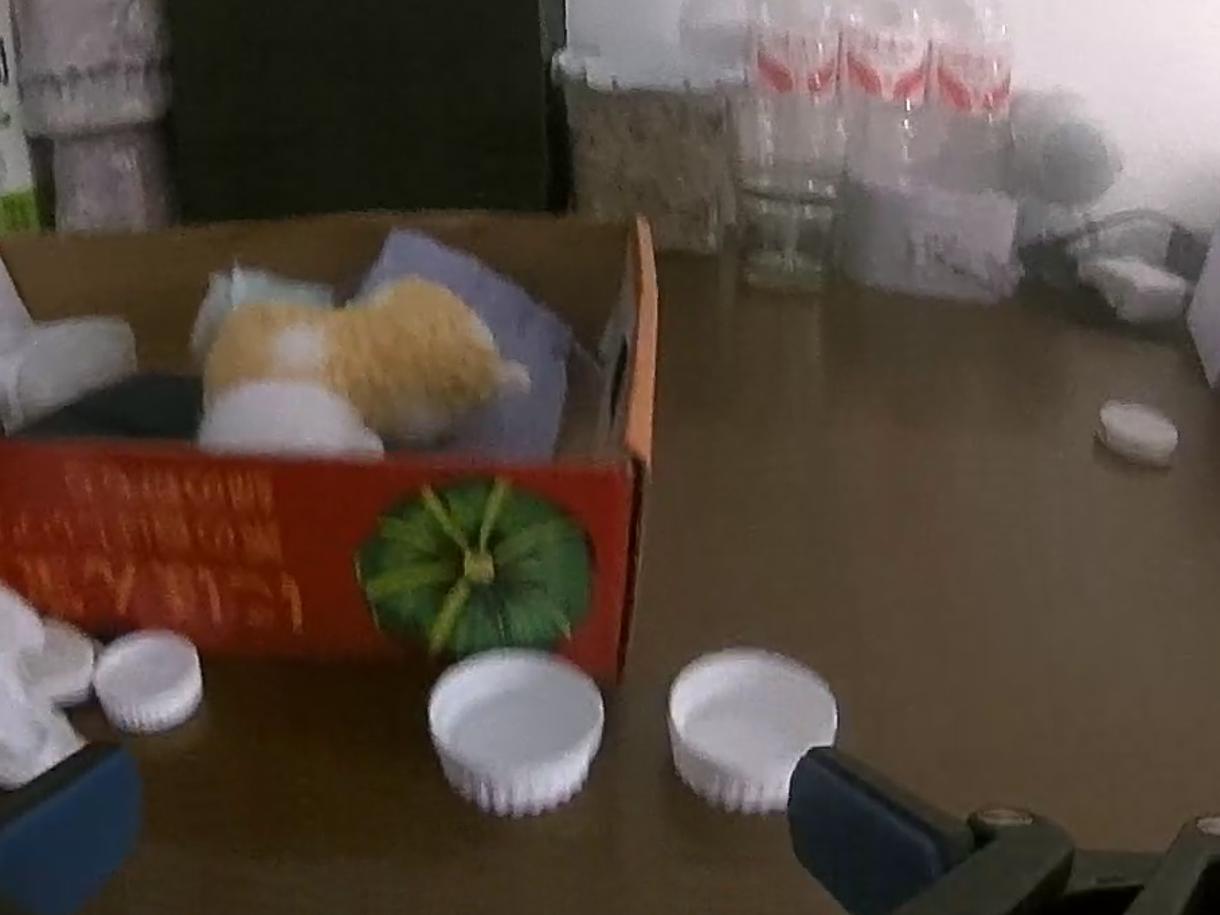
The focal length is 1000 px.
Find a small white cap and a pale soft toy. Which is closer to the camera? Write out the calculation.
Small white cap: at (513, 719), depth ≈ 23.7 cm
Pale soft toy: at (409, 355), depth ≈ 32.8 cm
Depths: 23.7 < 32.8
Closer: small white cap
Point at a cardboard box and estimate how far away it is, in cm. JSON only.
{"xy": [222, 550], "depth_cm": 25.4}
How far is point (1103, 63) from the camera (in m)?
0.561
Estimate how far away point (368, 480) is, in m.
0.235
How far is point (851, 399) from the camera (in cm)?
42.5
